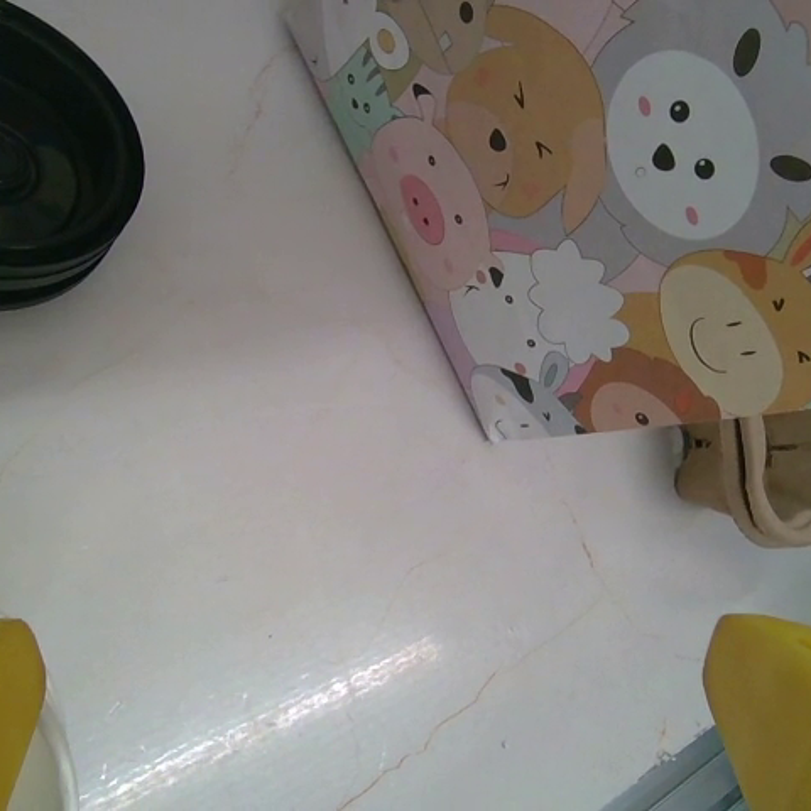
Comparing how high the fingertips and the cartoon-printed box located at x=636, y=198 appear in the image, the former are lower.
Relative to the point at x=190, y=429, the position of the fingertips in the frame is lower.
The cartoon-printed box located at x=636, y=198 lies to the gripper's right.
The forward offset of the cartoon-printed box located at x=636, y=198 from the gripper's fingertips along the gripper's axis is 12.2 cm.
